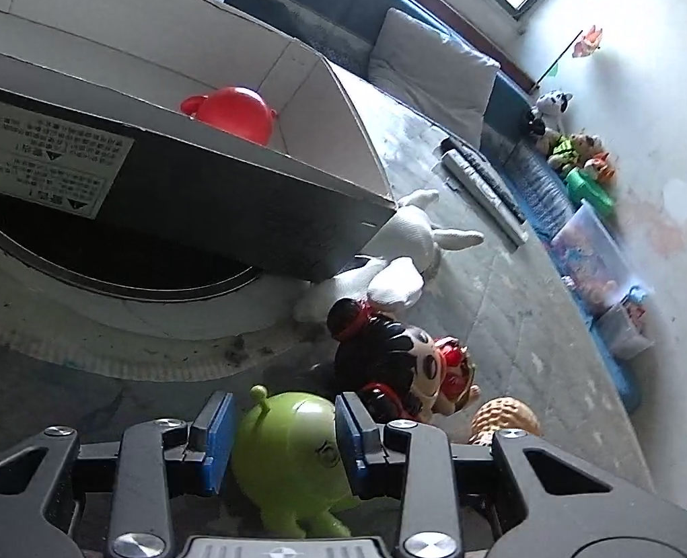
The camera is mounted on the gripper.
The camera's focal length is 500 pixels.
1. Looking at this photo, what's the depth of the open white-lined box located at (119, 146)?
roughly 182 millimeters
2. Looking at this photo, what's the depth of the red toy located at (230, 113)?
roughly 285 millimeters
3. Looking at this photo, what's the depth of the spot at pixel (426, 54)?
roughly 1897 millimeters
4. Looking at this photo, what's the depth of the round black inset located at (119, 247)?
roughly 228 millimeters
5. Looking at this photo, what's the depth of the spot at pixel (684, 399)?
roughly 1651 millimeters
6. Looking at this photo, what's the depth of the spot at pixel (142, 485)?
roughly 74 millimeters
